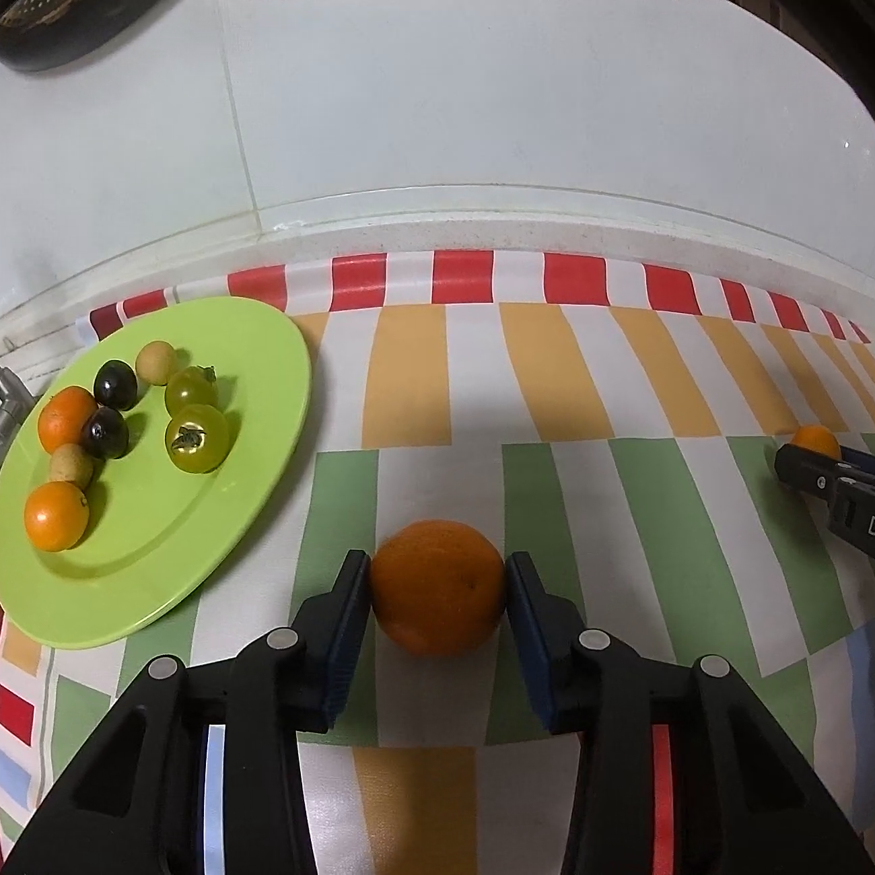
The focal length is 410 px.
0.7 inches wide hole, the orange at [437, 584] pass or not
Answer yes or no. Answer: No.
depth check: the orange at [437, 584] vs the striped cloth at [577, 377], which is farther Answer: The farther one is the striped cloth.
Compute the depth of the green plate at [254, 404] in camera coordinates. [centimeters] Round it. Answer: About 17 centimeters from the camera.
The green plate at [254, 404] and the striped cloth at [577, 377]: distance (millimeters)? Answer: My estimate is 154 millimeters.
